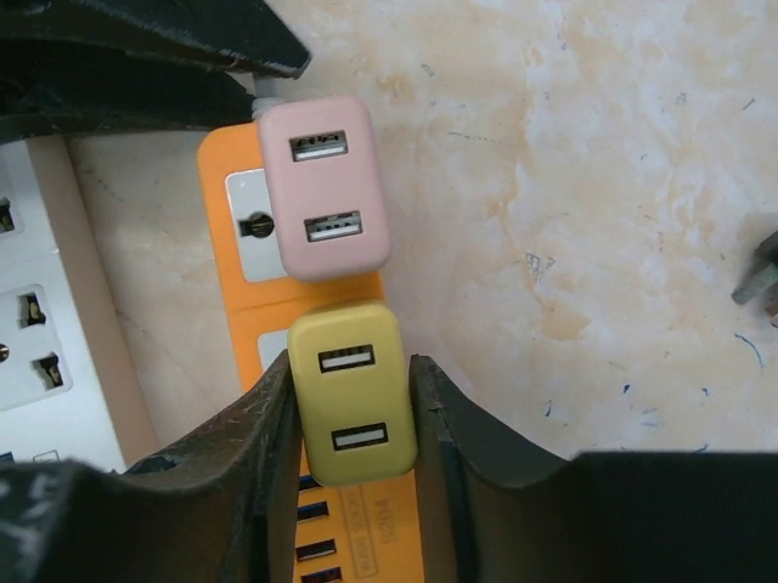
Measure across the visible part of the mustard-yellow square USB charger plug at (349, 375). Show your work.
Physical span ≈ 4.2 cm
Edges: (338, 306), (368, 480)
Span in the image = sqrt((368 - 338)^2 + (480 - 306)^2) = 177 px
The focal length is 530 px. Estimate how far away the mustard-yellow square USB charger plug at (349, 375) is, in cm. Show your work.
Depth = focal length * physical span / span in the image = 530 * 4.2 / 177 = 12.6 cm
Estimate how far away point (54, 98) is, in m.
0.15
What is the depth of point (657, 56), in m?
0.22
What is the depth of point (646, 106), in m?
0.22
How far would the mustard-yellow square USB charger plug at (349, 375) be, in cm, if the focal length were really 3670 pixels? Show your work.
Depth = focal length * physical span / span in the image = 3670 * 4.2 / 177 = 87.1 cm
